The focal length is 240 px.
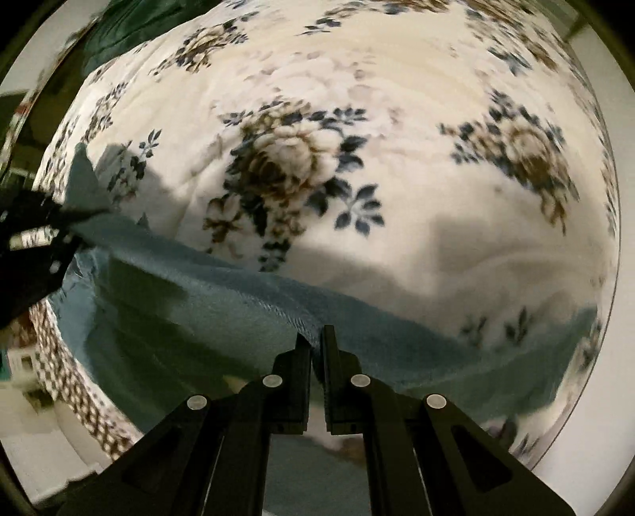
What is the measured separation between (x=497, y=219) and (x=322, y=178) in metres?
0.19

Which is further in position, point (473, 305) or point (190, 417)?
point (473, 305)

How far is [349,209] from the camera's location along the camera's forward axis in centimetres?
22.0

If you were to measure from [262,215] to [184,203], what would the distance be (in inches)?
4.29

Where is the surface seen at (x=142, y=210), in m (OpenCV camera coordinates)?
(-0.238, -0.080, 0.269)

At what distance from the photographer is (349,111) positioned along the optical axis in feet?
0.74

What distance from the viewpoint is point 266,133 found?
0.789ft

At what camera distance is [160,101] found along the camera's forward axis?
287 mm

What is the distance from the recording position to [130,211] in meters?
0.28

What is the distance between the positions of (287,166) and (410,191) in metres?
0.12

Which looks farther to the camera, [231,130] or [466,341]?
[231,130]

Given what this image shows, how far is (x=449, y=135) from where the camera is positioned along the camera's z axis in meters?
0.20

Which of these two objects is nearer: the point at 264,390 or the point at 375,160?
the point at 264,390

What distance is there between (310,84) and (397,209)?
0.622 ft

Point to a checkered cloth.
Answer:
[68,381]

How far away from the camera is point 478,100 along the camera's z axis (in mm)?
197

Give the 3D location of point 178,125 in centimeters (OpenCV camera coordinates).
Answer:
(-19.7, -20.8, 27.0)

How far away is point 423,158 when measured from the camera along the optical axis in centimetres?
20.9
